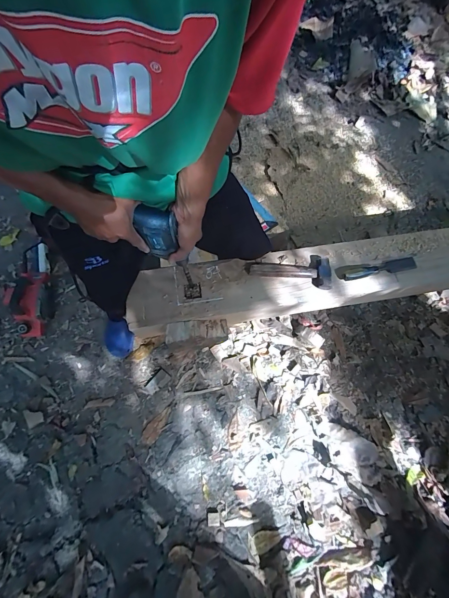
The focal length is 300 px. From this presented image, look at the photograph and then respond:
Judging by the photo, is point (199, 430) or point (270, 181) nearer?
point (199, 430)

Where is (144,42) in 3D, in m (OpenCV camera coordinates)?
(-0.051, -0.166, 0.183)

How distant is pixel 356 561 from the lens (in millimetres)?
946

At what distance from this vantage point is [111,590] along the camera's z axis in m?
0.994

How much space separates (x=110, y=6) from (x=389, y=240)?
36.00 inches

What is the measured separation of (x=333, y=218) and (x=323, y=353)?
0.618 meters

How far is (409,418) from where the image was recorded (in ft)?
3.479

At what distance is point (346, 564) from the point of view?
3.105ft

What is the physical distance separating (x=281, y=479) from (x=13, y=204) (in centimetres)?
159.7

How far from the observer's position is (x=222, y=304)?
83.3 cm

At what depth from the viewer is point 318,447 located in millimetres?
1058

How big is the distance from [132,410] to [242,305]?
622 millimetres

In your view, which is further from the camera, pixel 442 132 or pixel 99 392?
pixel 442 132

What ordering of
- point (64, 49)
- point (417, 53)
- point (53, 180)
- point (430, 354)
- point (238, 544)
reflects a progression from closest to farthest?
1. point (64, 49)
2. point (53, 180)
3. point (238, 544)
4. point (430, 354)
5. point (417, 53)

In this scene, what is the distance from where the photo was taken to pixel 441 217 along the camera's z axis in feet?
4.274

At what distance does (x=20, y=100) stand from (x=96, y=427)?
44.13 inches

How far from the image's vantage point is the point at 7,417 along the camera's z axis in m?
1.151

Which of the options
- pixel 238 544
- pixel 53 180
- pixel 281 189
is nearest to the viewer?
pixel 53 180

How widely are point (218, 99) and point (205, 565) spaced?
1.239 m

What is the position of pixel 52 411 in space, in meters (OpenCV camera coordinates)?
(-0.614, 0.400, 1.145)

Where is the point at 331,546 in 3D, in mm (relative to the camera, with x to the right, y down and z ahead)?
(337, 765, 963)

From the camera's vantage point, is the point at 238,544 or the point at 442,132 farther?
the point at 442,132

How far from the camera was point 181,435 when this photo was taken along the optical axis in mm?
1111
